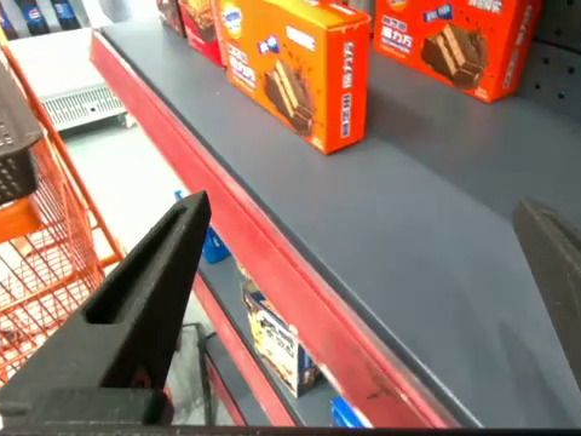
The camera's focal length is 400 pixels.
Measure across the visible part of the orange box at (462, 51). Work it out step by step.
Physical size ≈ 17.6 cm
Edge pixels: (379, 51), (527, 51)
Apparent size = 527 - 379 = 148 px
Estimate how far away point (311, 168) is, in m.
0.330
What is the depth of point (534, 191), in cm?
30.9
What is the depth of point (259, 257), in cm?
32.0
